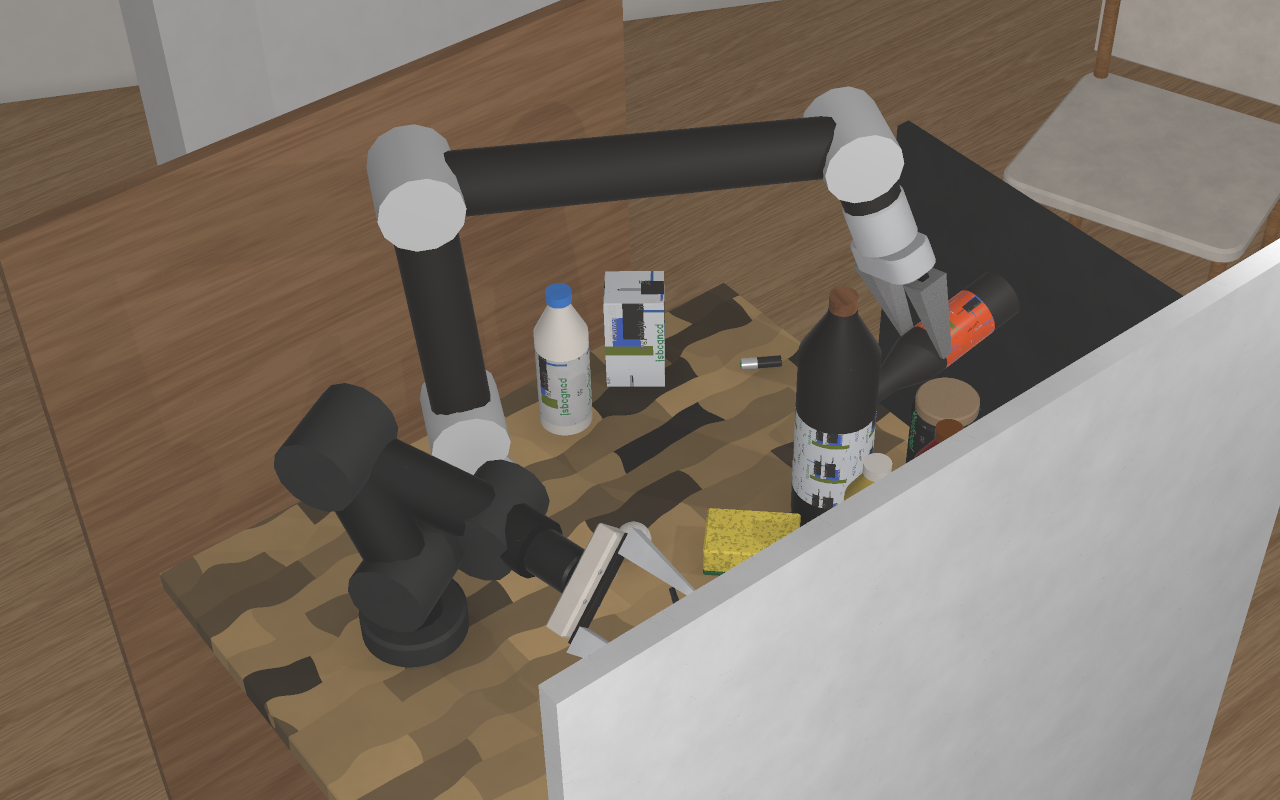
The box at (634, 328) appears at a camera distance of 2.2m.
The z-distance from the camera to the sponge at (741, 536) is 2.1m.
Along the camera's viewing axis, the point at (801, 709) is 1.4m out.
